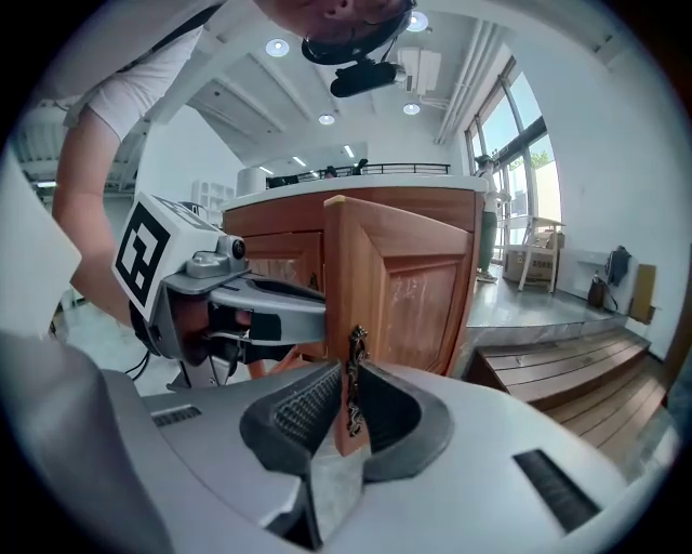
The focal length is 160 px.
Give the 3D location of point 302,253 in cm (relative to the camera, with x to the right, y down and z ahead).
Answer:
(-10.2, -5.0, 34.4)

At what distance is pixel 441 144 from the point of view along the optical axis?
533.0 centimetres

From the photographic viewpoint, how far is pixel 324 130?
19.361ft

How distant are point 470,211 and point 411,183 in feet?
0.40

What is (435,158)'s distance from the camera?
18.338ft

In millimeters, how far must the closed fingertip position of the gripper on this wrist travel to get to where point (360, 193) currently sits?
281

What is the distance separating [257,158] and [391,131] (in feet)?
22.13

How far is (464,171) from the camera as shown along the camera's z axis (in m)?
4.44

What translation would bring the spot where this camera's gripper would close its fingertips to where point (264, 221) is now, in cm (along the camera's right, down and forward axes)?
(-19.5, -18.6, 24.5)

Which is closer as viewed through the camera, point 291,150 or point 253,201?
point 253,201

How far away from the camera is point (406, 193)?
0.27m

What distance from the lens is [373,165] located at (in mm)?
6063

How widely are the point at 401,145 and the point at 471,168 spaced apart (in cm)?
310.1

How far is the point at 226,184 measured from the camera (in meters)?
3.35

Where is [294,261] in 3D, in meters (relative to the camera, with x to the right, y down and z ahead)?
(-0.122, -0.035, 0.353)

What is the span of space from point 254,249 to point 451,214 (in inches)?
17.45

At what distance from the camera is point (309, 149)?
6.45 m

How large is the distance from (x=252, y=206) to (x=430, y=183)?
15.81 inches

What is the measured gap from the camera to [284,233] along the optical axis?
0.34 meters

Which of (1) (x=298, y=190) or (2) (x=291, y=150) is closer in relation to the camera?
(1) (x=298, y=190)

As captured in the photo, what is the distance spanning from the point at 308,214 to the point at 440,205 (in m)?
0.26

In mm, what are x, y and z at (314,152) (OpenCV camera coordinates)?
(-1690, -6005, 6613)
